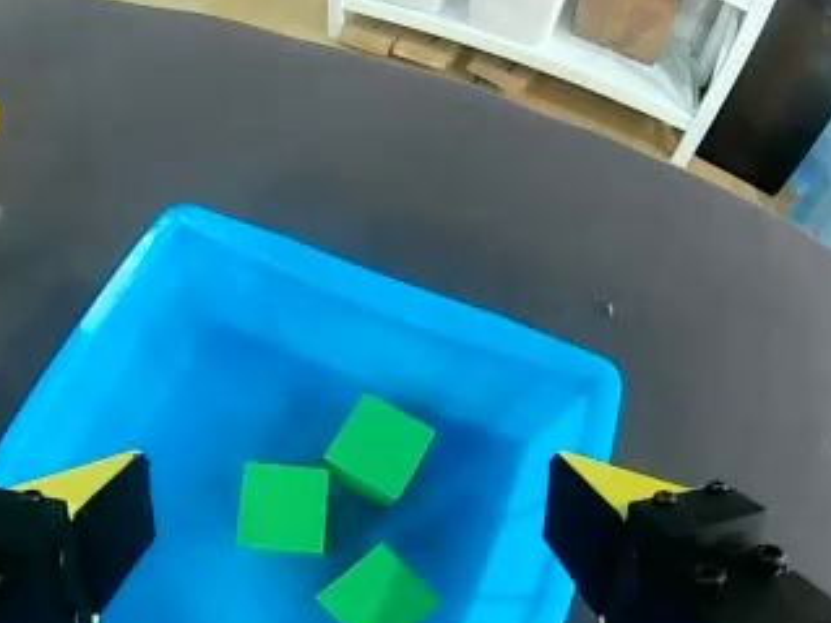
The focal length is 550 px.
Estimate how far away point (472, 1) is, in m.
1.337
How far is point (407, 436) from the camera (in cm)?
18.7
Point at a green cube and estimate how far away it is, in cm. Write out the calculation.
Position in the image: (379, 449)
Opposite edges: (342, 428), (413, 471)
Size in the image = sqrt((413 - 342)^2 + (471 - 428)^2) = 83 px
Actual size ≈ 2.9 cm
Depth = focal length * actual size / size in the image = 550 * 2.9 / 83 = 19.2 cm
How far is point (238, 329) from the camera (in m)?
0.237
